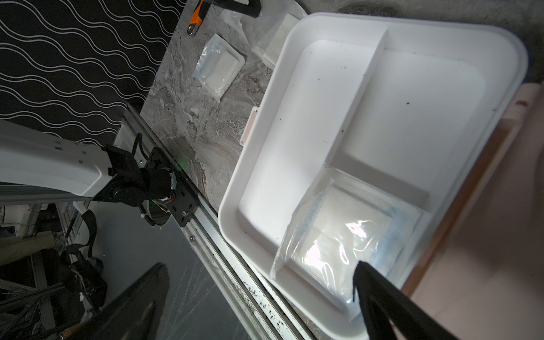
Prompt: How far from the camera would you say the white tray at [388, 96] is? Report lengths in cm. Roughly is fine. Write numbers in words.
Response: sixteen centimetres

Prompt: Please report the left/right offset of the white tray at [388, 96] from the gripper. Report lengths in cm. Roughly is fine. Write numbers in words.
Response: right: ten centimetres

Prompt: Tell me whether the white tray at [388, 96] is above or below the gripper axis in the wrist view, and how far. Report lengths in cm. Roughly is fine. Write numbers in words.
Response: up: seven centimetres

